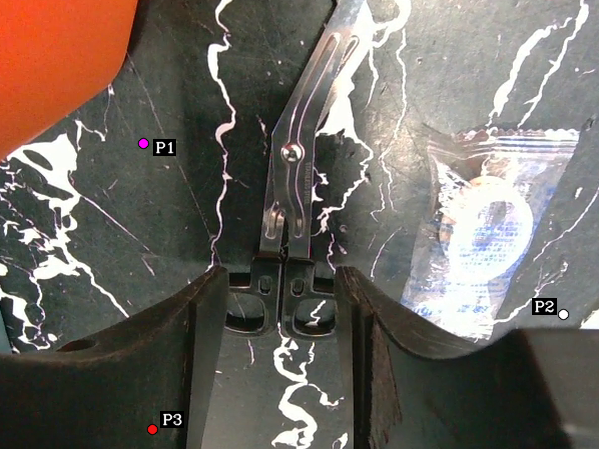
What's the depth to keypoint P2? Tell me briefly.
0.176 m from the camera.
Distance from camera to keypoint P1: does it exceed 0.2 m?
no
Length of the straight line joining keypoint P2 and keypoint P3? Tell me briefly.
Roughly 0.181 m.
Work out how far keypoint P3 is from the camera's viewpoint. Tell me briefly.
Depth: 0.069 m.
